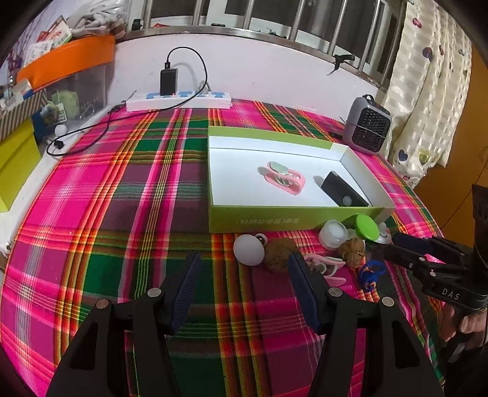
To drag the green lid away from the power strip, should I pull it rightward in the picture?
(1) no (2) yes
(2) yes
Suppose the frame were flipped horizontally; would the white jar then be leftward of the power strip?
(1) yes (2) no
(1) yes
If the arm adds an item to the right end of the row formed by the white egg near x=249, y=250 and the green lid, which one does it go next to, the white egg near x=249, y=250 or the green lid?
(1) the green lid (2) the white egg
(1) the green lid
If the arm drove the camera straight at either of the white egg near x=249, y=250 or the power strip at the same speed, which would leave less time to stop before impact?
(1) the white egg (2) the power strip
(1) the white egg
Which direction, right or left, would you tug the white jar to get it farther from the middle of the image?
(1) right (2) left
(1) right
